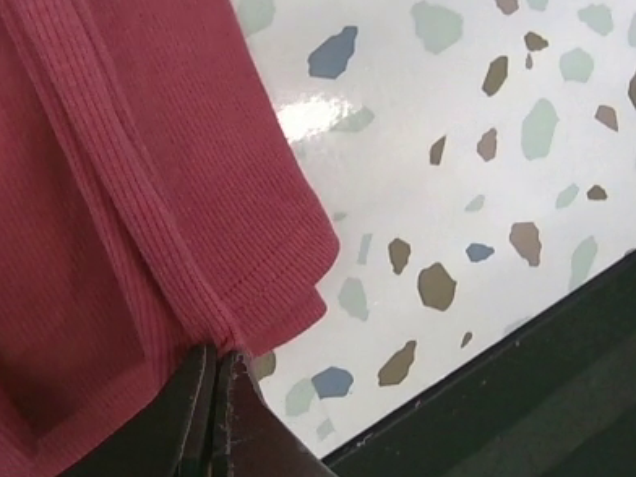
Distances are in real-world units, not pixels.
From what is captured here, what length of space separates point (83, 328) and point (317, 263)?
70 millimetres

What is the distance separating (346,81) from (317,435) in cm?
11.9

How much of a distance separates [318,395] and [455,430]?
0.201ft

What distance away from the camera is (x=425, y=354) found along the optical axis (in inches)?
9.14

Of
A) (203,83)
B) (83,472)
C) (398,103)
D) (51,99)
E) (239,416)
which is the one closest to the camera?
(83,472)

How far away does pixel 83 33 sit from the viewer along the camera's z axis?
0.147 m

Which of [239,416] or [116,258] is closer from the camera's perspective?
[239,416]

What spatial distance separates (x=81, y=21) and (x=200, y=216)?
2.29 inches

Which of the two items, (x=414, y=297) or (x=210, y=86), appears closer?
(x=210, y=86)

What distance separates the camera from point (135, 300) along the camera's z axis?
0.158m

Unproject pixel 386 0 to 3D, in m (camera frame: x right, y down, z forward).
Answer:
(0.020, -0.072, 0.196)

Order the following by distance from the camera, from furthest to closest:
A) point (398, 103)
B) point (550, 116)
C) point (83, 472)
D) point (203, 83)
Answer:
point (550, 116), point (398, 103), point (203, 83), point (83, 472)

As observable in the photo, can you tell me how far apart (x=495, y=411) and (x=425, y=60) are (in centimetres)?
13.5

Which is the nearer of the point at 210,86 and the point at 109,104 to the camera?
the point at 109,104

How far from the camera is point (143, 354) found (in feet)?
0.573

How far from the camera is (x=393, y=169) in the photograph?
210 millimetres

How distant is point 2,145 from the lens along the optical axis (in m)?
0.152

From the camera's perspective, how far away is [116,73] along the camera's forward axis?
15.2 centimetres

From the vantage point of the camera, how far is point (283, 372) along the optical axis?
0.208m

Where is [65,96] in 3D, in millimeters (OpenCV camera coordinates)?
(-60, -34, 147)

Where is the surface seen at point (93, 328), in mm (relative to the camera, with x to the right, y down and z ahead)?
(-62, 25, 169)

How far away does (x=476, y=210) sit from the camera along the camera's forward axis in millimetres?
228

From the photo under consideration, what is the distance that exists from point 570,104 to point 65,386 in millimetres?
195
